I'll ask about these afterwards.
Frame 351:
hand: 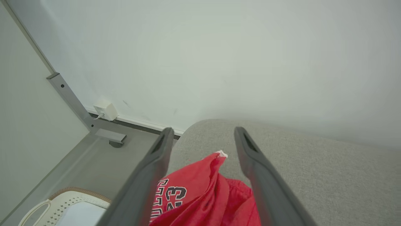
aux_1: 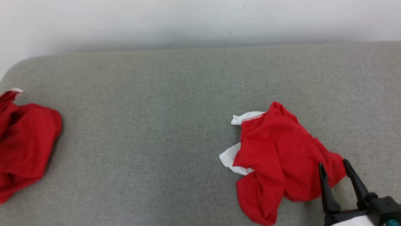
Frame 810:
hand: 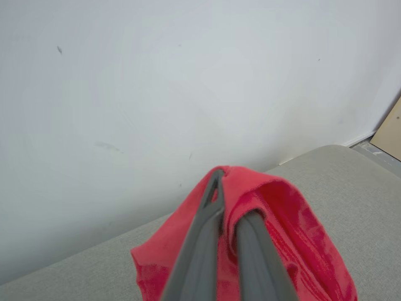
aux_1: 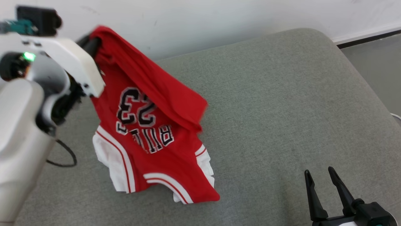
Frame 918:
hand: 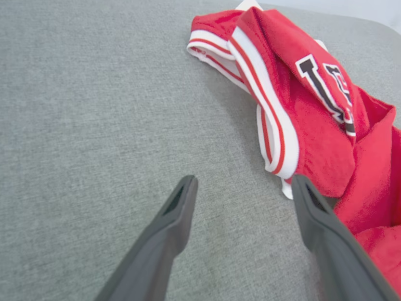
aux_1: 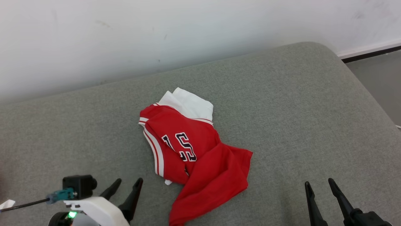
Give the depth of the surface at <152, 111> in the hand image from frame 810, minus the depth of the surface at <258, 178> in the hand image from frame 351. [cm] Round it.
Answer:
29
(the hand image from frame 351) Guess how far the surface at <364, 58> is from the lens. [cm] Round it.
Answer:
29
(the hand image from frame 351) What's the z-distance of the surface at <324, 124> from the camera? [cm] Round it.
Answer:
41
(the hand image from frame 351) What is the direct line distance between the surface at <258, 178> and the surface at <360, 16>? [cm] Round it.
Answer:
37
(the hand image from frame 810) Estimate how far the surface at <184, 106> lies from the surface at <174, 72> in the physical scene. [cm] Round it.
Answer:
7
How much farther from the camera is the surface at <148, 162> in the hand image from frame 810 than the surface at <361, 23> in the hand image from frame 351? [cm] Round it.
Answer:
16
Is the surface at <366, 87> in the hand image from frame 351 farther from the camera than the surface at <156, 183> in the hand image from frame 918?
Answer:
yes
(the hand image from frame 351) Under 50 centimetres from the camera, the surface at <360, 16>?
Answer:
yes
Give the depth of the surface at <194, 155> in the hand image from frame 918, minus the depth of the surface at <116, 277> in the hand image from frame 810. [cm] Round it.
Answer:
-12
